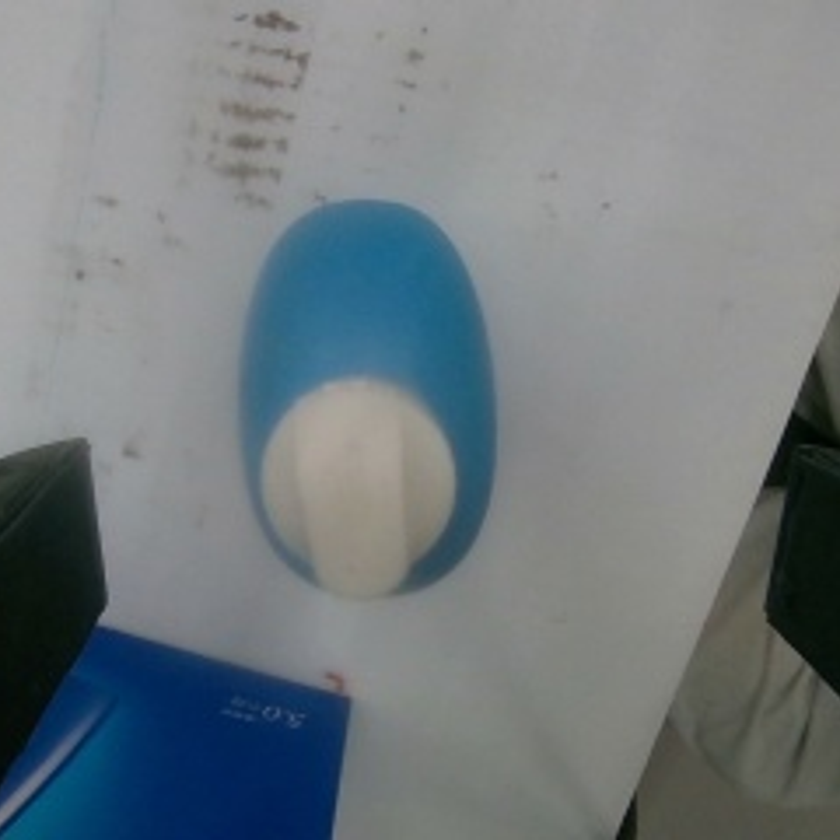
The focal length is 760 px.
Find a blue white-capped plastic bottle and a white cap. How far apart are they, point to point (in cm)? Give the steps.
Blue white-capped plastic bottle: at (365, 390), depth ≈ 12.9 cm
White cap: at (358, 463), depth ≈ 12.1 cm
Gap in the image plane ≈ 1.2 cm
Depth gap = 12.9 − 12.1 = 0.8 cm
Straight-line distance = √(gap in the image plane² + depth gap²) = √(1.2² + 0.8²) = 1.4 cm
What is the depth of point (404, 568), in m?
0.122
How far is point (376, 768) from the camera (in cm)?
34.6
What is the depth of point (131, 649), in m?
0.330
